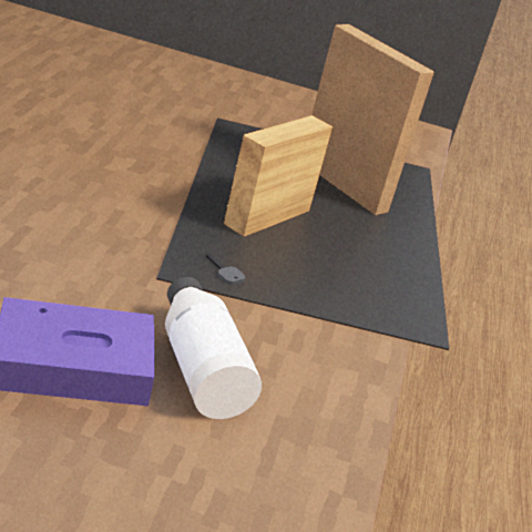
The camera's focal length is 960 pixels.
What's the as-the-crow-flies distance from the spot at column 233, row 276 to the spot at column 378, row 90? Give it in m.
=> 0.282 m
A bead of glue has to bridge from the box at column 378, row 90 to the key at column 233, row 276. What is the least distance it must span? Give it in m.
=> 0.226 m
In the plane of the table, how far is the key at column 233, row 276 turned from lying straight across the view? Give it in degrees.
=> 51 deg
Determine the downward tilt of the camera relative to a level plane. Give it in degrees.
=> 31 deg
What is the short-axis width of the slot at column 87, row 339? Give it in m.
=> 0.019 m
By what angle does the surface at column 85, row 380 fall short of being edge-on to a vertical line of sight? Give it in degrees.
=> 0 deg
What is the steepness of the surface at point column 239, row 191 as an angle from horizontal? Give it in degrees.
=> 90 deg
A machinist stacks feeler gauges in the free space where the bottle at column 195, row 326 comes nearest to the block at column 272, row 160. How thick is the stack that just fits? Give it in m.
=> 0.154 m
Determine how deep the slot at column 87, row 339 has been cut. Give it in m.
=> 0.005 m
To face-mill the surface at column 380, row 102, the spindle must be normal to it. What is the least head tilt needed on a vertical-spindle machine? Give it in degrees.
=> 90 deg
